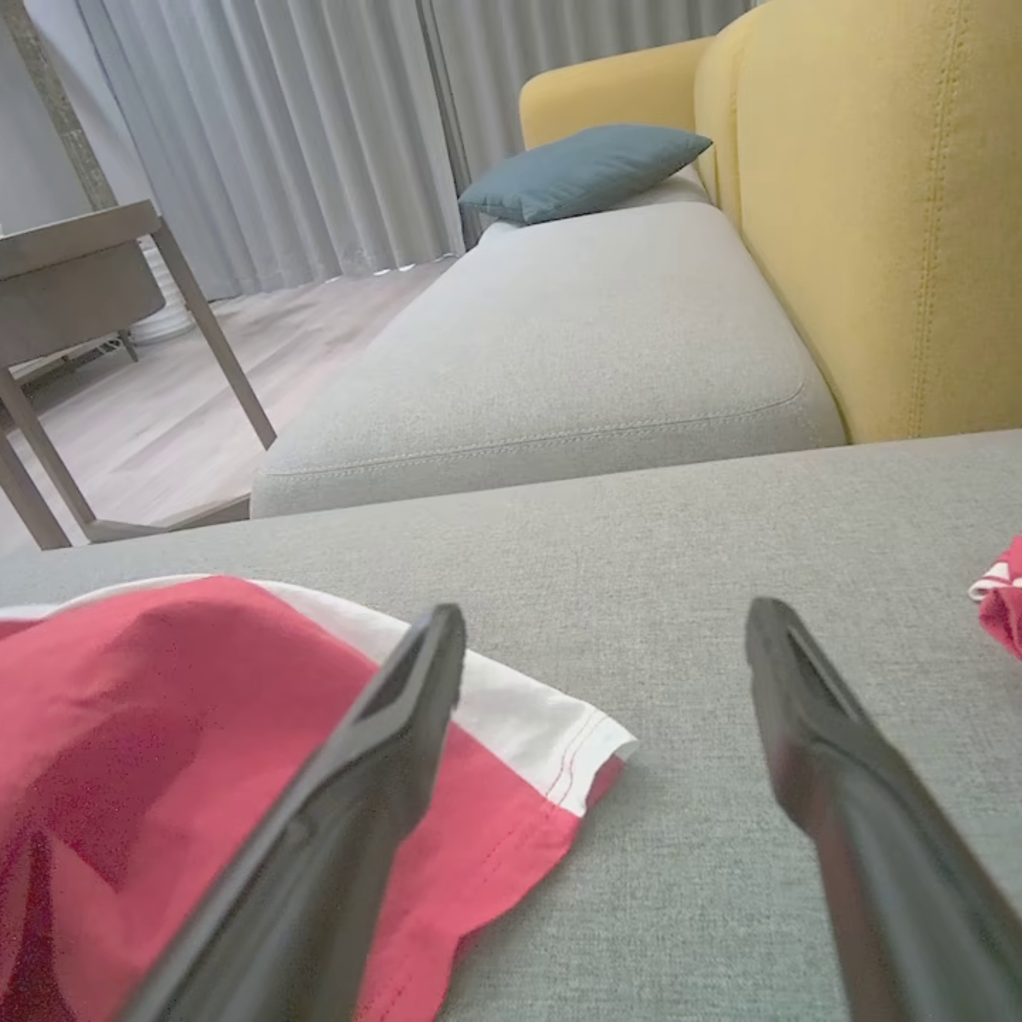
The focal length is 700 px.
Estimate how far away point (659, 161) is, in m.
1.568
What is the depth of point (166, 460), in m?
1.778
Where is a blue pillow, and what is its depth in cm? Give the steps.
Location: (584, 172)
Edges: (481, 211), (690, 133)
Apparent size = √((690 - 481)² + (211 - 133)²) = 223 px
True size ≈ 51.8 cm
Depth = focal length × true size / apparent size = 700 × 51.8 / 223 = 162.6 cm
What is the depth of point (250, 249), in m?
3.670
